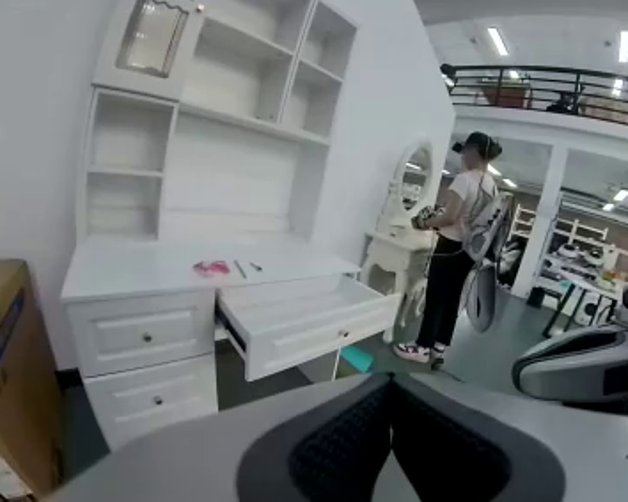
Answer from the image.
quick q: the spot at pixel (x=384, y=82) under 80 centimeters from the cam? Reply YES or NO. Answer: NO
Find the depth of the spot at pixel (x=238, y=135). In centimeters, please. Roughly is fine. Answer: Close to 126 centimeters.
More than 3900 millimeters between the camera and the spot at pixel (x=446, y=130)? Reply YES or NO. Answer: NO
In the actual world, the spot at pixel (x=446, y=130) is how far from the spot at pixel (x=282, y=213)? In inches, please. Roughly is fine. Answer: Close to 76 inches.
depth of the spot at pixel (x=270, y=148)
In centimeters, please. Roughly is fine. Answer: 137 centimeters, roughly.
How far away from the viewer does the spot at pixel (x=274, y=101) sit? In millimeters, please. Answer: Depth: 1126 millimeters.
